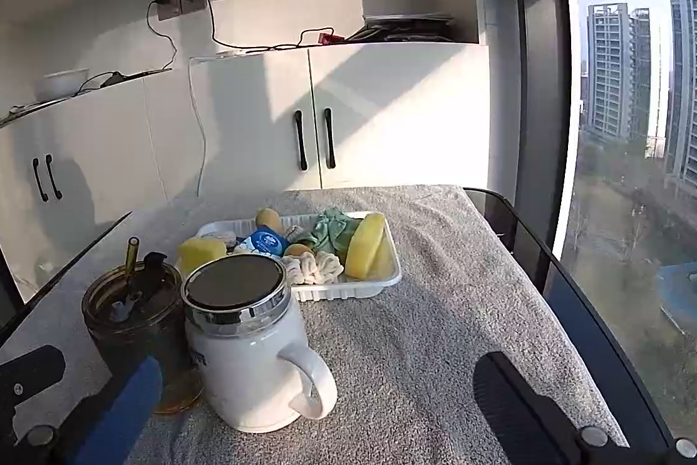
Of the green cloth and the white tray, which one is farther from the camera? Answer: green cloth
Wider than 3 centimeters? I mean the white mug. Answer: Yep
Which is at a greater distance from the camera, the white mug or the blue-labelled packet? Answer: blue-labelled packet
